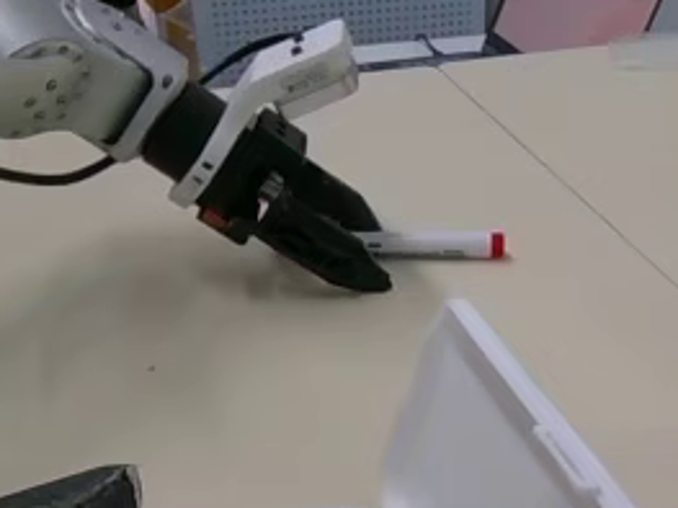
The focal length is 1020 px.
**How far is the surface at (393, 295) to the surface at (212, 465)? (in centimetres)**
That's roughly 15 cm.

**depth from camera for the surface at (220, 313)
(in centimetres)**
The depth is 50 cm.

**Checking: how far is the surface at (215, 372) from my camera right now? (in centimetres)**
Maybe 46 cm.

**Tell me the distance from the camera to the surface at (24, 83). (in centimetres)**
Close to 44 cm.

